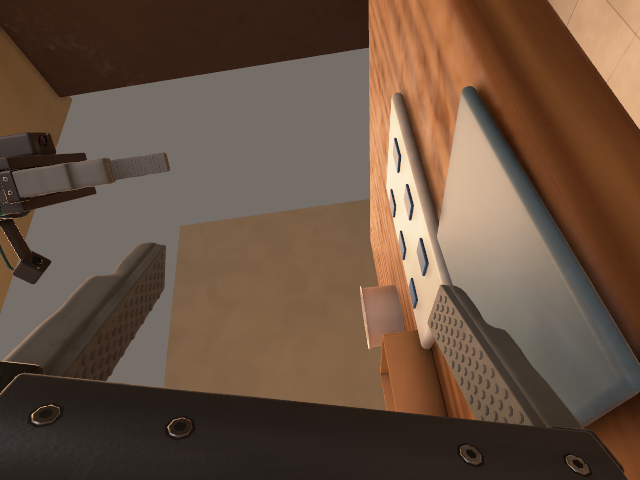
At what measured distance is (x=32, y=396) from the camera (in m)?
0.07

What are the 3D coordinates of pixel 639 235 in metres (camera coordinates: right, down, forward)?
(0.112, -0.002, 0.140)

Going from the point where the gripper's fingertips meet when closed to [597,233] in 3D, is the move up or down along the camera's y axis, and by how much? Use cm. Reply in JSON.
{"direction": "up", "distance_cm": 2.1}

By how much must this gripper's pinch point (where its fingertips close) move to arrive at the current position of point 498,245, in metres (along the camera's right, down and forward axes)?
(0.091, -0.016, 0.026)

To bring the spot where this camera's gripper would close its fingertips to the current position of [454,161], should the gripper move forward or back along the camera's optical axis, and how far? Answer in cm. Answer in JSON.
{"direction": "forward", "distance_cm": 7.5}

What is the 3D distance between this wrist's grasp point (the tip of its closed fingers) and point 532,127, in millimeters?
118

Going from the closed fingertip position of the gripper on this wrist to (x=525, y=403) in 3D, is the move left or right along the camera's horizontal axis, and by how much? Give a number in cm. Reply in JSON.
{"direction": "right", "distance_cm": 6.1}

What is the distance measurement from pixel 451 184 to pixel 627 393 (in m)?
0.16

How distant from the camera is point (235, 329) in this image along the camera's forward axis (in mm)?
3797

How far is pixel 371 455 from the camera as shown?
6.7 cm

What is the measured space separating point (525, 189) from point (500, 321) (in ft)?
0.24

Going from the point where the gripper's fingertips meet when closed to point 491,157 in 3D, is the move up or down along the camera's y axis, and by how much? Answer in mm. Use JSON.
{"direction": "up", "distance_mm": 57}

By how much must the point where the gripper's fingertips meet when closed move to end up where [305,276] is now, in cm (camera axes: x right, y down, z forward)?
(-13.9, 34.7, 383.3)

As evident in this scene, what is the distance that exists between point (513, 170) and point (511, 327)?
7.4 cm

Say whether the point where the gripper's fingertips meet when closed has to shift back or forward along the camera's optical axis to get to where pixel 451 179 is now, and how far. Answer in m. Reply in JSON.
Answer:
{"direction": "forward", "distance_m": 0.086}

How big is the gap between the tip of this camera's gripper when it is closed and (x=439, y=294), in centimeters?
5.6

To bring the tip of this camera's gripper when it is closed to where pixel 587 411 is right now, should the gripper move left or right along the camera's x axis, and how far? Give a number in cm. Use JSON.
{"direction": "right", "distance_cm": 9.7}

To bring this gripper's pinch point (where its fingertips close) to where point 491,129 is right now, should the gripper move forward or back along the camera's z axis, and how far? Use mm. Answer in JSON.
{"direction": "forward", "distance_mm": 23}

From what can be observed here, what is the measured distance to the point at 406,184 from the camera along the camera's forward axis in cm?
36.9

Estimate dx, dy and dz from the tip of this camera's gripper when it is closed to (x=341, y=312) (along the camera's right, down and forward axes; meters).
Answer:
(0.209, 0.666, 3.600)
